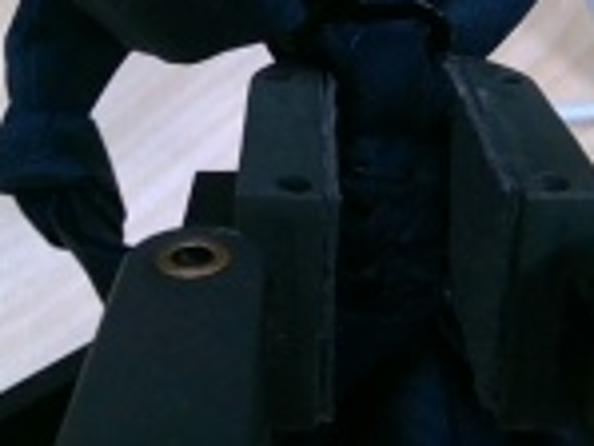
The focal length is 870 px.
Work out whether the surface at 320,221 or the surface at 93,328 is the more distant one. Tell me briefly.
I think the surface at 93,328.
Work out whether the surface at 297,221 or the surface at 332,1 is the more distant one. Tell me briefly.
I think the surface at 332,1.
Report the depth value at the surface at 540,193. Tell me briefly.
Maybe 8.0 centimetres.
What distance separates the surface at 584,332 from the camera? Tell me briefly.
Depth: 8.1 centimetres.
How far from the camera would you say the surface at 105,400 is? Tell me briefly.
It's about 6.3 centimetres away.
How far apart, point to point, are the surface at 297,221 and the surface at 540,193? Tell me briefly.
The distance is about 2.3 centimetres.
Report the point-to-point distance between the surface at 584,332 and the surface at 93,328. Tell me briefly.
Estimated: 17.1 centimetres.
